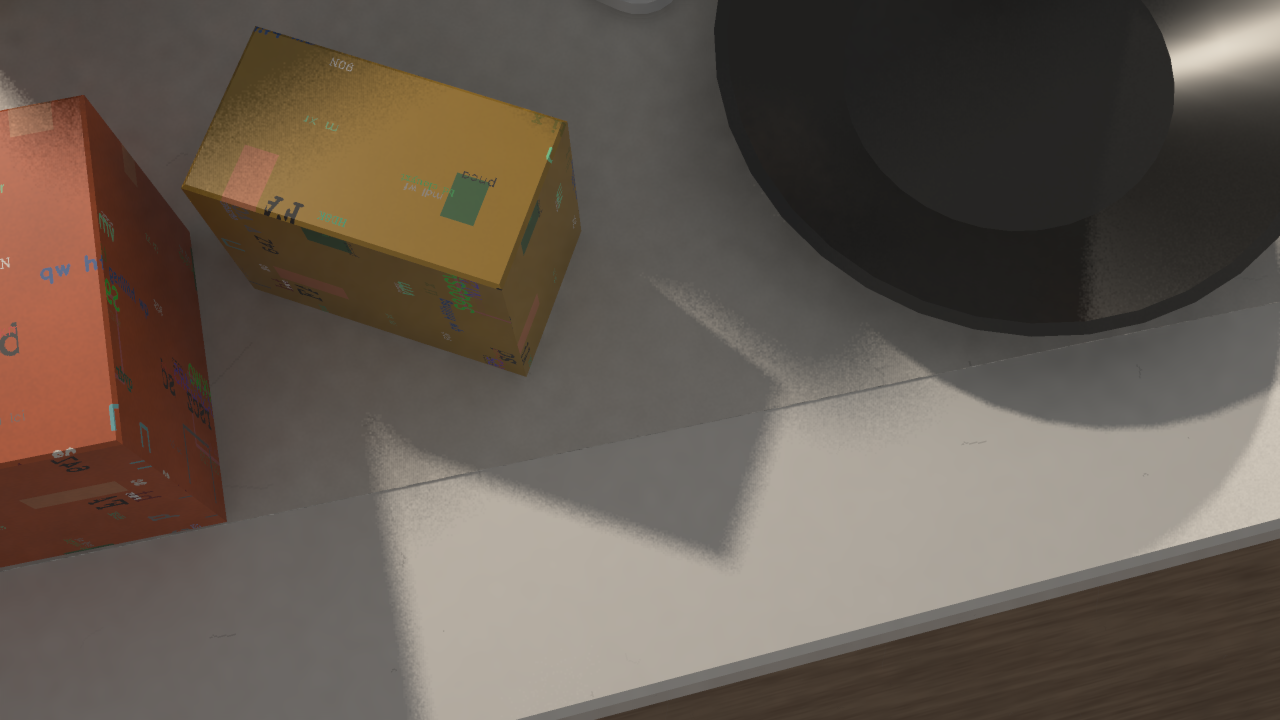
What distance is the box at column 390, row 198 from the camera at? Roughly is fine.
Roughly 12 inches.
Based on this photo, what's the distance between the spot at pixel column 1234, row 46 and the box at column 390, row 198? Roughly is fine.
I get 8 inches.
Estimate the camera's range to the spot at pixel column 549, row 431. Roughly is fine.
It's about 14 inches away.
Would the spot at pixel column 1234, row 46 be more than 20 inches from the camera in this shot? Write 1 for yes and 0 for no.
0
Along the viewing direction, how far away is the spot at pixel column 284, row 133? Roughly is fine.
That's 12 inches.
